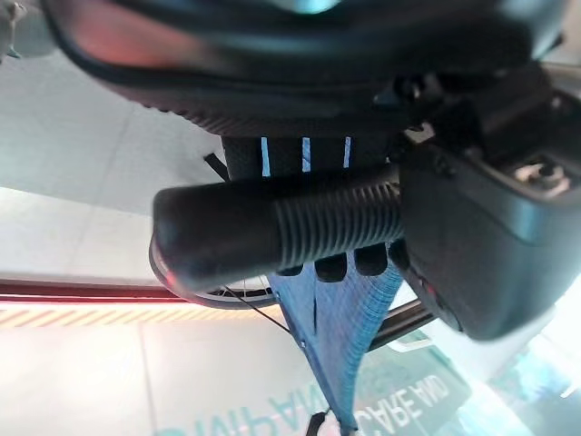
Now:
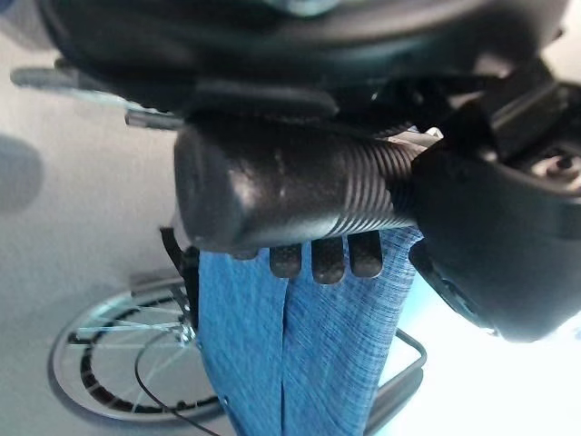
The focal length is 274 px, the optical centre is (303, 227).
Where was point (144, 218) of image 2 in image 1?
hidden
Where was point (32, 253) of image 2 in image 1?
[87, 134]
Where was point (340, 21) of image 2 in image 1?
moved
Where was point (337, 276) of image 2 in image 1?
moved
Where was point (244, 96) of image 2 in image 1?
on the gripper
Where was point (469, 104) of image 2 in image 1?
on the gripper
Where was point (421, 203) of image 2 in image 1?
on the gripper
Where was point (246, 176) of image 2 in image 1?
moved
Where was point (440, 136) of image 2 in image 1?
on the gripper
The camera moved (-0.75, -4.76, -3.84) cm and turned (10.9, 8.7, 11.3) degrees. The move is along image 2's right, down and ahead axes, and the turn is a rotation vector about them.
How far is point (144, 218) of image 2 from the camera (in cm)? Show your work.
Same point in image 1: hidden, so can't triangulate
Depth by eye ≈ 76.6 cm
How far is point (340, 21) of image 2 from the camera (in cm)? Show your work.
Same point in image 1: it moved, so can't triangulate
Depth by eye ≈ 3.9 cm
